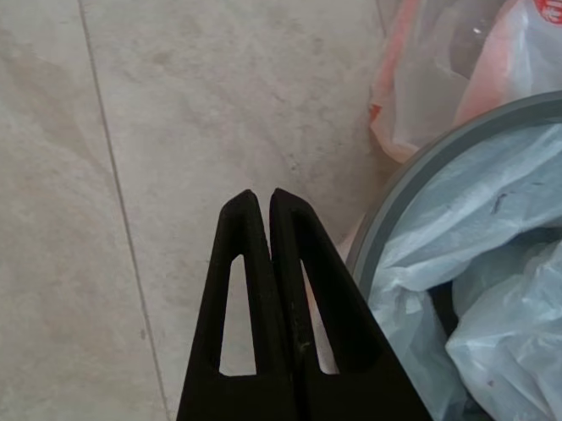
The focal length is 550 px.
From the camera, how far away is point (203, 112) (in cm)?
58.3

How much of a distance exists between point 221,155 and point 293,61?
0.125 m

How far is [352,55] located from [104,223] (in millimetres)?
315

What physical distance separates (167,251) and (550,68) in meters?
0.383

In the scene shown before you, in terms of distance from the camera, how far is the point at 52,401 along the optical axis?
54.5 centimetres

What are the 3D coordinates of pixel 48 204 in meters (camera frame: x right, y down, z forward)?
(-0.248, -0.007, 0.565)

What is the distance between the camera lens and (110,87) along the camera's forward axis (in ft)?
1.902

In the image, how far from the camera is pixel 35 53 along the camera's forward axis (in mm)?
578

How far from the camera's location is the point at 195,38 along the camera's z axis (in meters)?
0.590

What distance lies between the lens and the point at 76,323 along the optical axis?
0.556 meters

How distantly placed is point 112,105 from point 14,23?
0.471 feet

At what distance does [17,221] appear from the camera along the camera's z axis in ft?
1.839

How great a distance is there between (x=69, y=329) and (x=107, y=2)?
355 millimetres

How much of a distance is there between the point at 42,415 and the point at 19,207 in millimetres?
221

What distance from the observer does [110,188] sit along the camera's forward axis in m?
0.571

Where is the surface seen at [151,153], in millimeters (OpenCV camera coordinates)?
(-139, -60, 577)

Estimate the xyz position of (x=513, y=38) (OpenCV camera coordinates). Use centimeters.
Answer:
(12.4, -9.3, 31.6)

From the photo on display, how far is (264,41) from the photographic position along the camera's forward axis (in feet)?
1.944
